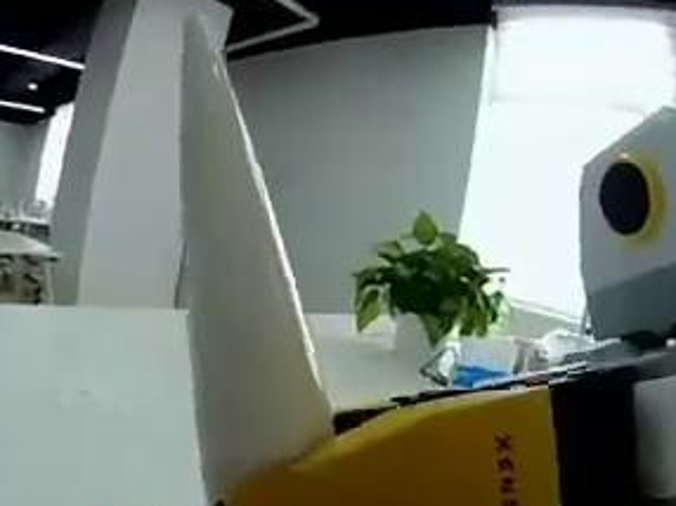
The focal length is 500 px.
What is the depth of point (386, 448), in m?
0.067
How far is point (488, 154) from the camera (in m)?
2.568
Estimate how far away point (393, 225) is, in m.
2.855
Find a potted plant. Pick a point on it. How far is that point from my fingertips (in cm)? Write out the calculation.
Where the fingertips would meet: at (277, 498), depth ~ 12.4 cm
Potted plant: at (424, 277), depth ~ 116.2 cm
Forward = object depth - fingertip depth = 116.2 - 12.4 = 103.8 cm
Right of the fingertips ~ 32.9 cm
Down from the fingertips ~ -11.8 cm
Straight-line distance = sqrt(forward**2 + right**2 + down**2) = sqrt(103.8**2 + 32.9**2 + (-11.8)**2) = 109.5 cm
